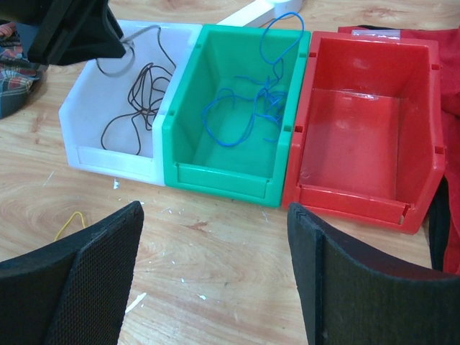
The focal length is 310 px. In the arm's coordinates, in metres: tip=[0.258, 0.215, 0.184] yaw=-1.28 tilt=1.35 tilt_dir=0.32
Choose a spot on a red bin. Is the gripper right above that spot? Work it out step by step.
Red bin: at (364, 172)
Where the gripper would land: (248, 273)
Gap right in the picture ≈ 0.127 m
Gap up in the picture ≈ 0.099 m
Picture right, in the arm's axes = (cos(yaw), sin(yaw)) = (cos(-1.28), sin(-1.28)) = (0.287, -0.958)
Picture up, in the arm's axes = (-sin(yaw), cos(yaw)) = (0.958, 0.287)
Move = gap right × picture right + gap up × picture up = 0.127 × (0.287, -0.958) + 0.099 × (0.958, 0.287) = (0.131, -0.093) m
Goal = tip + move = (0.258, 0.215) + (0.131, -0.093) = (0.389, 0.122) m
Distance to move = √(0.131² + (-0.093)²) = 0.161 m
Lined up (within 0.02 m)? 0.161 ≥ 0.02, so no
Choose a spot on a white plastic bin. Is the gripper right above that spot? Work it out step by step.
White plastic bin: at (96, 102)
Where the gripper would land: (248, 273)
Gap right in the picture ≈ -0.168 m
Gap up in the picture ≈ 0.186 m
Picture right, in the arm's axes = (cos(yaw), sin(yaw)) = (cos(-1.28), sin(-1.28)) = (0.287, -0.958)
Picture up, in the arm's axes = (-sin(yaw), cos(yaw)) = (0.958, 0.287)
Move = gap right × picture right + gap up × picture up = -0.168 × (0.287, -0.958) + 0.186 × (0.958, 0.287) = (0.130, 0.214) m
Goal = tip + move = (0.258, 0.215) + (0.130, 0.214) = (0.388, 0.429) m
Distance to move = √(0.130² + 0.214²) = 0.250 m
Lined up (within 0.02 m)? 0.250 ≥ 0.02, so no
